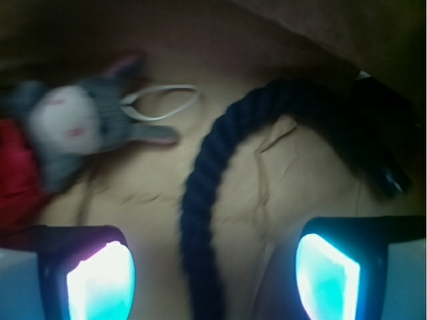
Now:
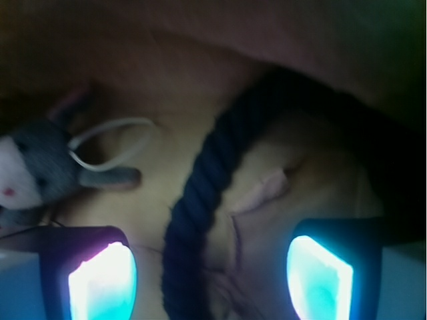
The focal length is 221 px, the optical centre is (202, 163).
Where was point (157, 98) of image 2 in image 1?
[198, 67]
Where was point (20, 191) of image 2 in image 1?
[86, 132]
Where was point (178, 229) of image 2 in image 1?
[218, 176]
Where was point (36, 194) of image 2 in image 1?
[98, 137]
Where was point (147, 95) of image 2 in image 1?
[190, 65]
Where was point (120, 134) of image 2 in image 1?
[161, 98]
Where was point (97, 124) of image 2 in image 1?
[140, 89]
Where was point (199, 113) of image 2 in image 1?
[233, 82]
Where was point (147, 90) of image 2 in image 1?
[190, 60]
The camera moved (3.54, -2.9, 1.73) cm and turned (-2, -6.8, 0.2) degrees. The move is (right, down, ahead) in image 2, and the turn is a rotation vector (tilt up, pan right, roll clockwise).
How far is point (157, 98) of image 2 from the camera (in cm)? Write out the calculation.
In image 1: (198, 67)
Lens distortion: small
With the camera's turn undone = (198, 67) rotated by (2, 6.8, -0.2) degrees = (224, 57)
Disparity in x = 224 - 157 = 67 px
Pixels from centre = 224 - 202 = 22 px
Depth = (focal length × move right - pixels from centre × move ahead) / disparity = (221 × 3.54 - 22 × 1.73) / 67 = (782.34 - 38.06) / 67 = 744.28 / 67 = 11.1 cm
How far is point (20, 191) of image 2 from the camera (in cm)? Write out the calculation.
In image 1: (86, 132)
Lens distortion: too large to triangulate
Estimated depth ≈ 8.6 cm
